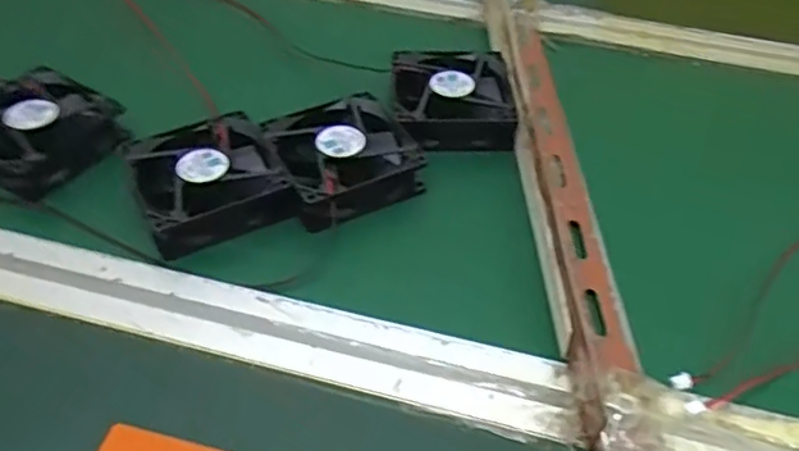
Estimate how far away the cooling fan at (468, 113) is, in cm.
48.7
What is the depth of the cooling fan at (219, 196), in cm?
42.7
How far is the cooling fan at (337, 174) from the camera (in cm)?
44.2
